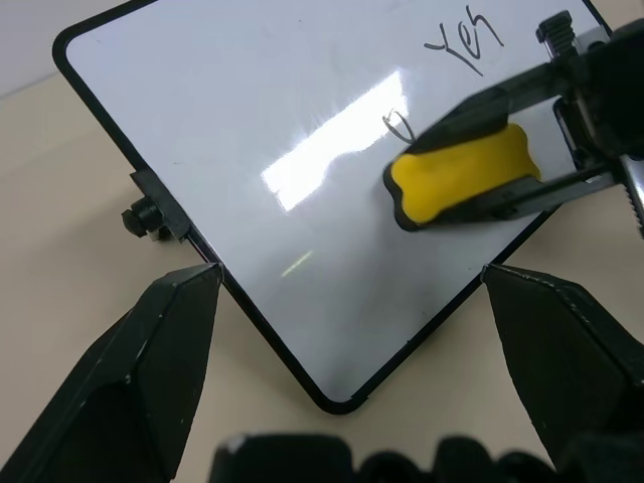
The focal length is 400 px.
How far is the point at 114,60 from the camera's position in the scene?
0.483 ft

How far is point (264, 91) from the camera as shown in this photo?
16.5 centimetres

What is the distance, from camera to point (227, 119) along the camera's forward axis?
0.158 metres

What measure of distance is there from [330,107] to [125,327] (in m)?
0.136

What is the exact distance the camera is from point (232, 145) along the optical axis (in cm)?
15.7

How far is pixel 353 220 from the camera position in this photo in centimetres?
16.9

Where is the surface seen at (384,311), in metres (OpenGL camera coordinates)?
(0.026, -0.029, -0.168)

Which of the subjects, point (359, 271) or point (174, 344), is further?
point (359, 271)

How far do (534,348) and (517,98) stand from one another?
128 mm

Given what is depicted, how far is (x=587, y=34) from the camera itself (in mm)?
159

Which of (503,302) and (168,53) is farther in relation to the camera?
(168,53)

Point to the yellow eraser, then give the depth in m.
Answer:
(462,181), 0.175 m

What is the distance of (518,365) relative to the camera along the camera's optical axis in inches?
3.42

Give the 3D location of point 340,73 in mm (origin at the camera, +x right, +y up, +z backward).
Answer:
(8, 76, -177)

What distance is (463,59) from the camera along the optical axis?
0.197m

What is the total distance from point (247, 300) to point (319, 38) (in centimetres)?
12.0

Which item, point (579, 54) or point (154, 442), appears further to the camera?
point (579, 54)

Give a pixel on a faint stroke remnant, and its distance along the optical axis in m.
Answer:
[397, 125], 0.181 m

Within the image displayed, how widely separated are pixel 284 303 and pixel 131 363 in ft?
0.314
